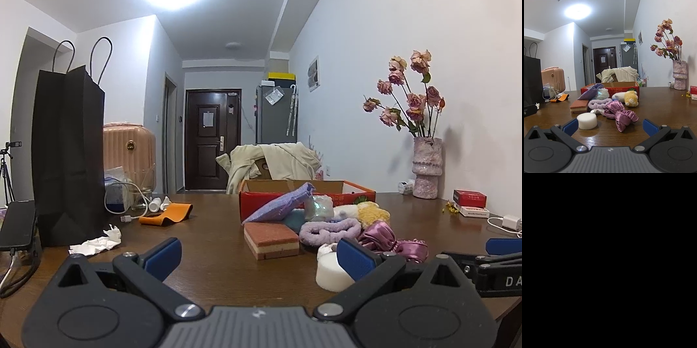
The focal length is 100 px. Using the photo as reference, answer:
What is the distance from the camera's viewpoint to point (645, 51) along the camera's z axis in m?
2.01

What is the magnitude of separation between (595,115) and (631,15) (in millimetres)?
3078

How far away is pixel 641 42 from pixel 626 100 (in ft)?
7.48

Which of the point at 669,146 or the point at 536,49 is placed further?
the point at 536,49

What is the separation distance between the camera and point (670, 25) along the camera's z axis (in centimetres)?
46.3

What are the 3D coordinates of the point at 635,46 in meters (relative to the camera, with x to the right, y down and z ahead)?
(0.801, -1.351, 3.025)

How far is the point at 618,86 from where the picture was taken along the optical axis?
736 millimetres

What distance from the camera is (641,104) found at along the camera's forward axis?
42.9 cm

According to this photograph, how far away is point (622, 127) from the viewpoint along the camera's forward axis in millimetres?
233

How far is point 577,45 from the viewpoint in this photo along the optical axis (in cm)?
309.6

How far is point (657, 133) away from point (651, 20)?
178.9 cm

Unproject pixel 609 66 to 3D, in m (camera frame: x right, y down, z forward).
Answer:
(-0.025, -1.030, 4.959)

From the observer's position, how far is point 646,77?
212.3 cm

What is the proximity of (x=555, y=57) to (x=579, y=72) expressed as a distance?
99.0 centimetres

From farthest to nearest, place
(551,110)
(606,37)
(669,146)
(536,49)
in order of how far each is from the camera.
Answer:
(606,37) → (536,49) → (551,110) → (669,146)

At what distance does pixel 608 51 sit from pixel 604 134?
4.97 meters

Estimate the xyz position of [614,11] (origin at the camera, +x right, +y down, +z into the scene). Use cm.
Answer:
(11.1, -223.4, 230.1)

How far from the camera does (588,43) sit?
4.30 m

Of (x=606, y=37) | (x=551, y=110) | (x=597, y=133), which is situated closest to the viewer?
(x=597, y=133)

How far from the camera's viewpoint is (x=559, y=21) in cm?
231.2

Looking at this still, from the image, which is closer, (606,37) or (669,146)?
(669,146)

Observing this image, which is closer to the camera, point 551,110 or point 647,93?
point 551,110

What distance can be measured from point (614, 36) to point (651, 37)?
133.63 inches
